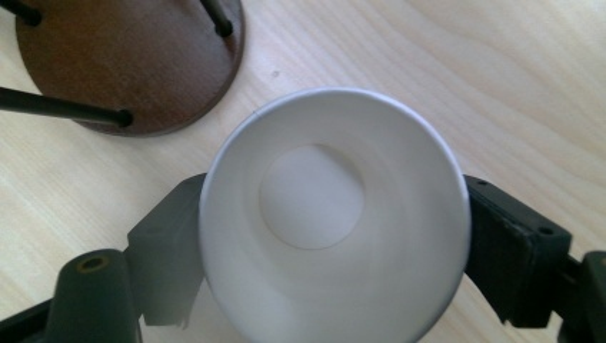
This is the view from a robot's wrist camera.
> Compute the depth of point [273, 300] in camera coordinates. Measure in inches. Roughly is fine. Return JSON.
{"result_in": 3}
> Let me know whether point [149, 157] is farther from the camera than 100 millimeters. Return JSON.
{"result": true}
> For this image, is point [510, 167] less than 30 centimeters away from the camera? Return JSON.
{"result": true}
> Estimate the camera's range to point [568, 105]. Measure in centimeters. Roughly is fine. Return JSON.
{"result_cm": 16}
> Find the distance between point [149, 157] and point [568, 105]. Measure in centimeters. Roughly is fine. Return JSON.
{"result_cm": 22}
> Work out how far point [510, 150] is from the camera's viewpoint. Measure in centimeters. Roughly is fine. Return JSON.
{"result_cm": 16}
